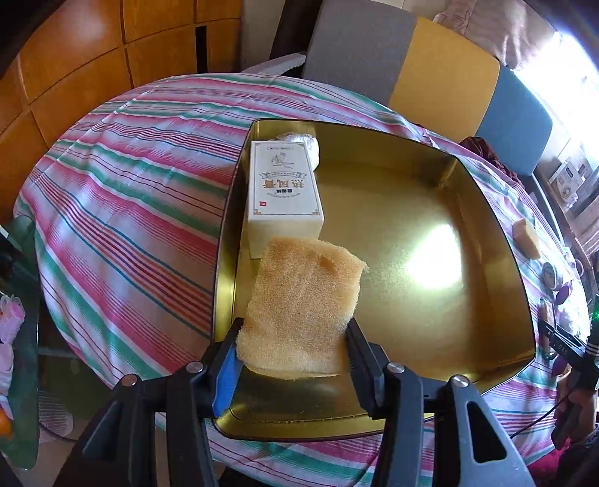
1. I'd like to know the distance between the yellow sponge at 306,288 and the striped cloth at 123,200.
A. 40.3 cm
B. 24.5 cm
B
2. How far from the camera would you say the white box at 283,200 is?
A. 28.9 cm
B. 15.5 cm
B
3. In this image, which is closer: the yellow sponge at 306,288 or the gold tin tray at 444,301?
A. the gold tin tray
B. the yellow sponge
B
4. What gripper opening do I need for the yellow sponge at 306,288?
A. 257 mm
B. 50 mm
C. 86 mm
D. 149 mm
B
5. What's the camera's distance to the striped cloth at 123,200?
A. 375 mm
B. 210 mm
B
